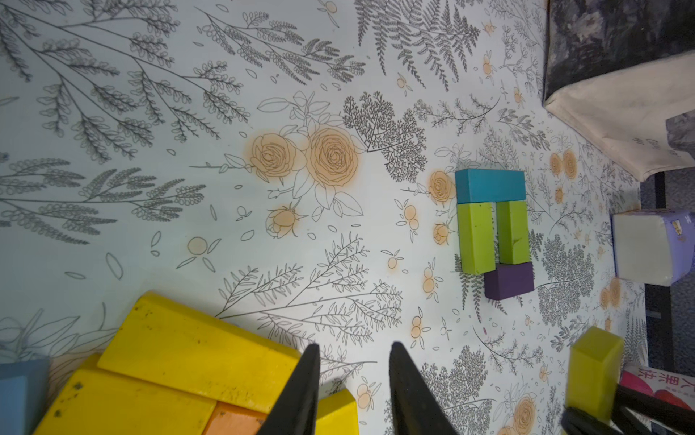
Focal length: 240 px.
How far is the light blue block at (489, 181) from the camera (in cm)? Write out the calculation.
True span ≈ 2.9 cm
Edges: (489, 169), (491, 201)
Span in pixels = √((491 - 489)² + (201 - 169)²) = 32 px
Depth = focal length × true span / span in pixels = 240 × 2.9 / 32 = 21.8 cm
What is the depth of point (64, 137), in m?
0.112
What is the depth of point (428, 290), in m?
0.209
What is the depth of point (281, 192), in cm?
15.6
